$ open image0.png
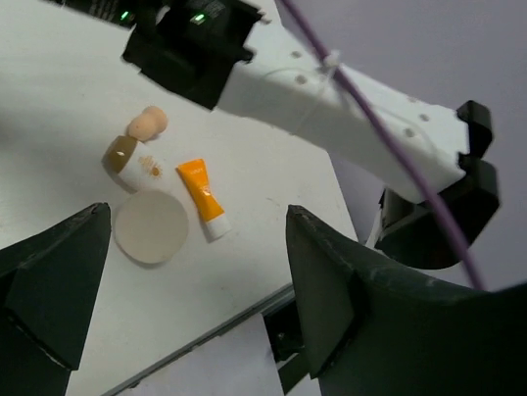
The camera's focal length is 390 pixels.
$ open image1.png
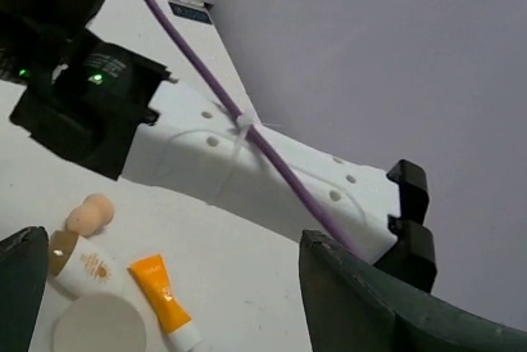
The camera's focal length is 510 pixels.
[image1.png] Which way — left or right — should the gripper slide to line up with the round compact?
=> Left
